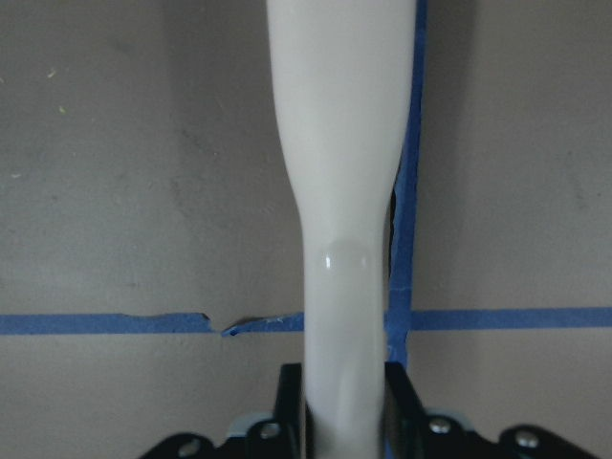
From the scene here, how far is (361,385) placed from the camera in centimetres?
12.9

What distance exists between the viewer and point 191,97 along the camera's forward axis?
0.169 metres

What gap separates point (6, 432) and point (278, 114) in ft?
0.689

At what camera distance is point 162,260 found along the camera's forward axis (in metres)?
0.188

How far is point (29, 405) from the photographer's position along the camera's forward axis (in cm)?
21.0

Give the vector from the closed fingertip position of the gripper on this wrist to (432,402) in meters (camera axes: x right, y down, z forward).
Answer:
(0.047, 0.023, 0.049)

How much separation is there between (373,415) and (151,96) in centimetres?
13.7

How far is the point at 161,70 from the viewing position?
0.166 meters

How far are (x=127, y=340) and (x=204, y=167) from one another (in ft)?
0.287

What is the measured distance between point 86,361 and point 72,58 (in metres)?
0.131

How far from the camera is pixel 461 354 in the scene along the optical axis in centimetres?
20.1

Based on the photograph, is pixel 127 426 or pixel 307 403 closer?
pixel 307 403

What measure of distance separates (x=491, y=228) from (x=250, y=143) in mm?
105

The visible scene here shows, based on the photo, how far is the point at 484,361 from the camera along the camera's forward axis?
0.664 feet

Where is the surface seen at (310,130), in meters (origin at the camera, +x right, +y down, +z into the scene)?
(0.001, -0.028, 0.121)

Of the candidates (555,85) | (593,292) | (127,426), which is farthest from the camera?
(127,426)

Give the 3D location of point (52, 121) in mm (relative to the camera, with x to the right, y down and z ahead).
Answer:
(-99, -42, 171)

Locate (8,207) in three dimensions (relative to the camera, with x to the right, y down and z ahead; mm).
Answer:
(-123, -10, 181)

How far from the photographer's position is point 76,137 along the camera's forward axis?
0.173 metres

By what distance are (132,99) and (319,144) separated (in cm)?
8.9

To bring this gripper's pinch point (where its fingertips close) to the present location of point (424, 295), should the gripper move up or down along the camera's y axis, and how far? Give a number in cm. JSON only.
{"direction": "up", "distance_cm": 3.0}

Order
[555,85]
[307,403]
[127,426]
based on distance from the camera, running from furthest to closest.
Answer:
[127,426] > [555,85] > [307,403]

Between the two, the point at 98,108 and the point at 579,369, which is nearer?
the point at 98,108

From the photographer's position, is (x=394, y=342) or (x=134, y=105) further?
(x=394, y=342)

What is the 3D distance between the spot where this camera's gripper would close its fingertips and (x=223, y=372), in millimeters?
68

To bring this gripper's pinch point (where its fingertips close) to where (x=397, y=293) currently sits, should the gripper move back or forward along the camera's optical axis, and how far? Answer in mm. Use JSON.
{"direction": "forward", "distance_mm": 32}

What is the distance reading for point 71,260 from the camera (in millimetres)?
188
